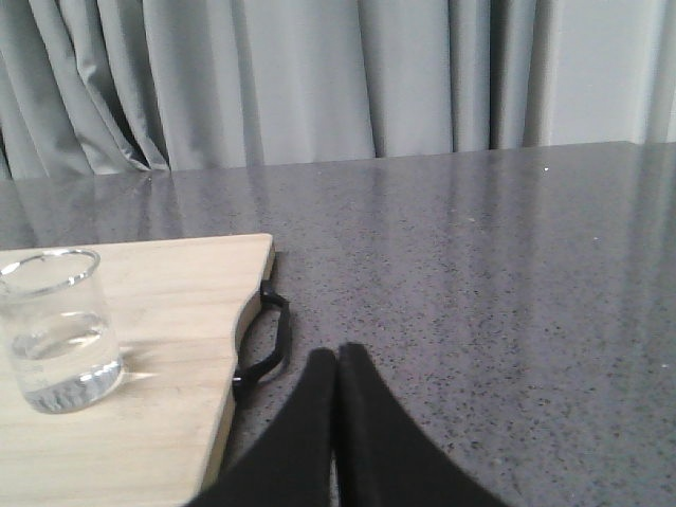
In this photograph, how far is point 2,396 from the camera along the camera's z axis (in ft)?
0.83

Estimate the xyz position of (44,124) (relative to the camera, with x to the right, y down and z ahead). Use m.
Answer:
(-0.401, -0.177, 0.716)

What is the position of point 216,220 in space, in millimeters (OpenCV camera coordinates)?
(-124, -34, 531)

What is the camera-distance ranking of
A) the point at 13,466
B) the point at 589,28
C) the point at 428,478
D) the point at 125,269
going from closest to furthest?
the point at 428,478, the point at 13,466, the point at 125,269, the point at 589,28

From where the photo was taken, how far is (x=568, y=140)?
72.6cm

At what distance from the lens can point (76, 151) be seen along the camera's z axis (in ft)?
2.46

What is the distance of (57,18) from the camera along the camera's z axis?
2.129 ft

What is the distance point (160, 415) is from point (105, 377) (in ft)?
0.13

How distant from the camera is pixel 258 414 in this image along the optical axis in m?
0.25

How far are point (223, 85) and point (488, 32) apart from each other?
14.38 inches

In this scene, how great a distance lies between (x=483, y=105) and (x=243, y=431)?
0.60 meters

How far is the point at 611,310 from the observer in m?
0.31

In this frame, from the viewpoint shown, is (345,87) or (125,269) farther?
(345,87)

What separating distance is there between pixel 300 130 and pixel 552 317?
0.51 meters

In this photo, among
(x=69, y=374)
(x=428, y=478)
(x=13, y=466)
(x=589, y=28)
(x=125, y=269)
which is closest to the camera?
(x=428, y=478)

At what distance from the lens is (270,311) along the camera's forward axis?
344 mm

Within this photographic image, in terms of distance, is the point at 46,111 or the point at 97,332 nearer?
the point at 97,332

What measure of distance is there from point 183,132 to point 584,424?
63.9cm

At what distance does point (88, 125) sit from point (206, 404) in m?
0.61

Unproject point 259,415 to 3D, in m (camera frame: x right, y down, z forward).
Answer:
(-0.038, 0.078, 0.252)

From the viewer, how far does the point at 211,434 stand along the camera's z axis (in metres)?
0.21

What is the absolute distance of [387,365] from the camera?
0.917ft

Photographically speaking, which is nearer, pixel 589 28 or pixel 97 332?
pixel 97 332
